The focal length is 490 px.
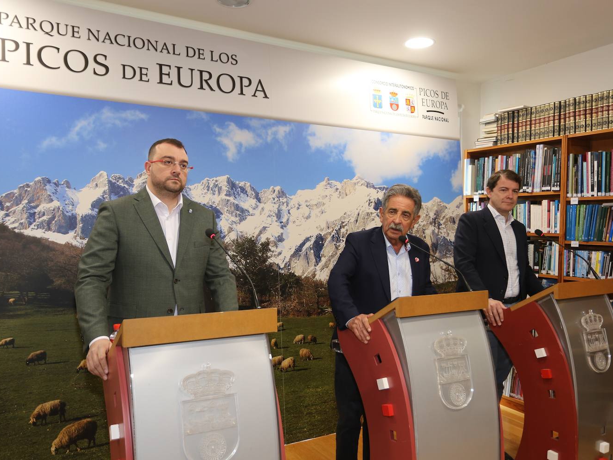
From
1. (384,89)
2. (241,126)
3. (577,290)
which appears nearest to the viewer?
(577,290)

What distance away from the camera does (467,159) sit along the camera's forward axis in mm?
4960

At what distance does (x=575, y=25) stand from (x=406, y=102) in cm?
142

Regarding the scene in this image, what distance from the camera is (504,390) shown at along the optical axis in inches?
173

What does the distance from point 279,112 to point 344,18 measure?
0.82 metres

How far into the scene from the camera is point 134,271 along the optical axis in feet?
7.65

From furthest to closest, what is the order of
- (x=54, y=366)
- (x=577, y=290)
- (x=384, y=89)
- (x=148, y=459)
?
(x=384, y=89), (x=54, y=366), (x=577, y=290), (x=148, y=459)

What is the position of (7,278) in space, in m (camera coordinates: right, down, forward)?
(-1.75, 0.28, 2.87)

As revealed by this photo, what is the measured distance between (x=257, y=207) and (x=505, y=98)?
2.98 metres

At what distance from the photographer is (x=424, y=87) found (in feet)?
15.2

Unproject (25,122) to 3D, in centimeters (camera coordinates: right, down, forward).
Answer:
(-167, -64, 292)

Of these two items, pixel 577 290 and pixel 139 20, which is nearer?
pixel 577 290

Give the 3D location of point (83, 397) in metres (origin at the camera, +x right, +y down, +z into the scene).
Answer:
(-1.38, 1.03, 3.05)

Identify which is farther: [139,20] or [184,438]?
[139,20]

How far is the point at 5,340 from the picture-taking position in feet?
9.40

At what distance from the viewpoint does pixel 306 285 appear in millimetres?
3930

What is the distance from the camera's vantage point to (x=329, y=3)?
331cm

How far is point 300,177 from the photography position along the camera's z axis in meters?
3.92

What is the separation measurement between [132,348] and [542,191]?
387cm

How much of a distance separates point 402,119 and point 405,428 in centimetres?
315

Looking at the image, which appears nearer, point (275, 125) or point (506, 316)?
point (506, 316)

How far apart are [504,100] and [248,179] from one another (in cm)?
298

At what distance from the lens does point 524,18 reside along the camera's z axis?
3.61 m
